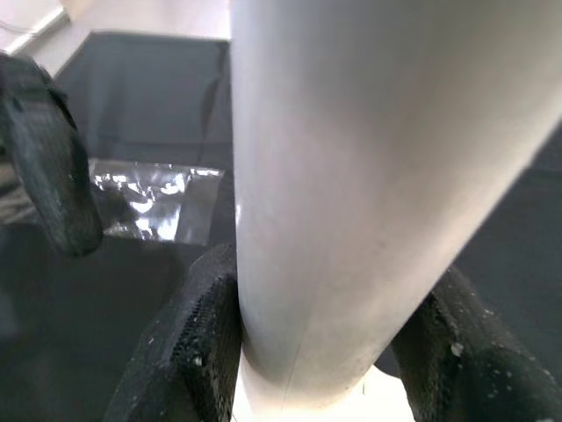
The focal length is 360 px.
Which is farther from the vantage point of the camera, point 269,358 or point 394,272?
point 269,358

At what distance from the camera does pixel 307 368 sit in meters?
0.073

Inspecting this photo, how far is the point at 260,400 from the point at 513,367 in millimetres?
65

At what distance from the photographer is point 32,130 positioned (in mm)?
115

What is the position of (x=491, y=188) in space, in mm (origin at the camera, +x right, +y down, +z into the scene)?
(30, -3, 51)

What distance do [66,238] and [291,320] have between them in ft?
0.307

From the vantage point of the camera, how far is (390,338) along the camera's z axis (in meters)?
0.072

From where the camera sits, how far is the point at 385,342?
0.235ft

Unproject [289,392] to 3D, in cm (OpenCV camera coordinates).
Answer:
(0.2, 4.4, 8.4)

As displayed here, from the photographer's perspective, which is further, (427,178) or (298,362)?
(298,362)

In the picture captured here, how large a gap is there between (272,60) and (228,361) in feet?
0.193

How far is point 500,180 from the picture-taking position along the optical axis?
50 millimetres

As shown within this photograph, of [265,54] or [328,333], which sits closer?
[265,54]

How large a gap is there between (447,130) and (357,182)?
0.040 ft

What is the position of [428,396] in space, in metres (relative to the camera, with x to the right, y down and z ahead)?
(0.028, 0.036, 0.068)

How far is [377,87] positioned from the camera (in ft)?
0.126

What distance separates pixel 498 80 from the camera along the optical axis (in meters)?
0.037

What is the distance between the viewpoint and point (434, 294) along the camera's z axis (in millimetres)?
67

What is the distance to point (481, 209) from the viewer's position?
0.054 m

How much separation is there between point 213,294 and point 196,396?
0.018 meters
